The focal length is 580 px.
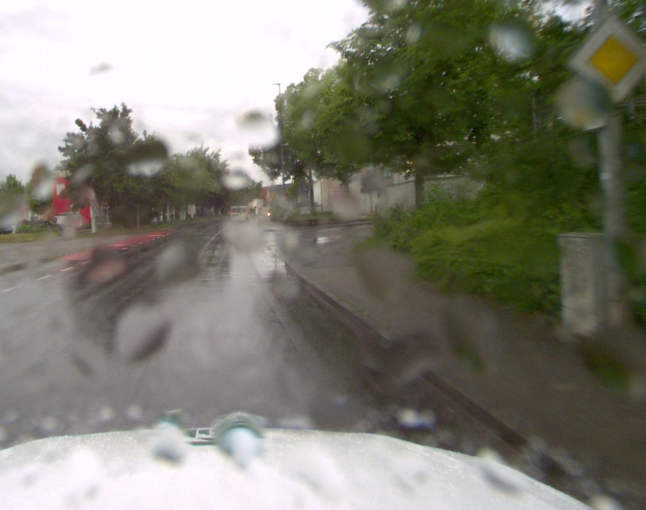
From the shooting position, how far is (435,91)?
598 inches

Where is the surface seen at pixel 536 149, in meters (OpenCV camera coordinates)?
(2.73, -1.42, 8.44)

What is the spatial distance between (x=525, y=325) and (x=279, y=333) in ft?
9.02

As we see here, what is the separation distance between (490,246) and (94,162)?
3591 cm

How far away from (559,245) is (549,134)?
203 centimetres

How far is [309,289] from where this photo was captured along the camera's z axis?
1186 cm

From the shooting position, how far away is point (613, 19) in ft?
18.3

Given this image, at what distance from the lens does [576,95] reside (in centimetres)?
1750

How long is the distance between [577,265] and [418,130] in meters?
11.5

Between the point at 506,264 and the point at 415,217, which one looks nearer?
the point at 506,264

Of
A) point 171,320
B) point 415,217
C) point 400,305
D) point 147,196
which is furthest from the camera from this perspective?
point 147,196

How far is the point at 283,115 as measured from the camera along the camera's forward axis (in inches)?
1676

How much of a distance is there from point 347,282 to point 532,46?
5308mm

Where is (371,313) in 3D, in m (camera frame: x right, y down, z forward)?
(0.56, 0.75, 8.05)

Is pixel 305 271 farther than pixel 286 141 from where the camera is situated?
No

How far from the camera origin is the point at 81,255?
19351 mm

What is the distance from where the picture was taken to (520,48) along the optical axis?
7.63 m

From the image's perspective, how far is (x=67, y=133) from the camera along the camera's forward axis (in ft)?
133

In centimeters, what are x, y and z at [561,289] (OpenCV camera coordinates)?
(238, 33, 675)

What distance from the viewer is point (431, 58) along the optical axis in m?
7.65

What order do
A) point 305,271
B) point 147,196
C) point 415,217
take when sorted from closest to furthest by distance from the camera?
point 305,271
point 415,217
point 147,196

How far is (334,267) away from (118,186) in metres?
28.7

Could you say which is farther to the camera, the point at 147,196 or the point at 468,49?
the point at 147,196
